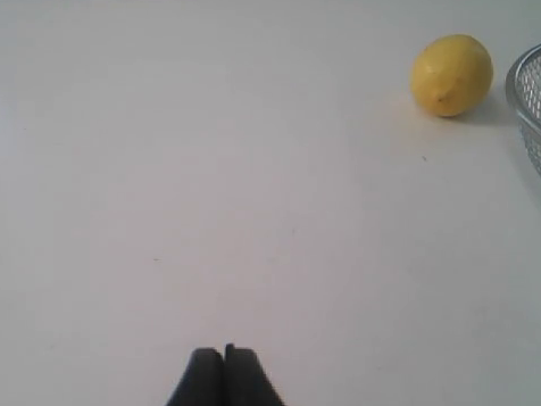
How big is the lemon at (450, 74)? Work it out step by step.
Actual size ≈ 5.4 cm
Edges: (437, 39), (465, 112)
Size in pixels = sqrt((465 - 437)^2 + (112 - 39)^2) = 78 px
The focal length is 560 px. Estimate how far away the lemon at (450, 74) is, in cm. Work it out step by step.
Distance = focal length * actual size / size in pixels = 560 * 5.4 / 78 = 38.8 cm
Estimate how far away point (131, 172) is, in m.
0.381
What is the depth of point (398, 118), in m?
0.424
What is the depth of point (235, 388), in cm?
9.7
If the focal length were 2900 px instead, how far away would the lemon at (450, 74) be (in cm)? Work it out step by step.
Distance = focal length * actual size / size in pixels = 2900 * 5.4 / 78 = 200.8 cm
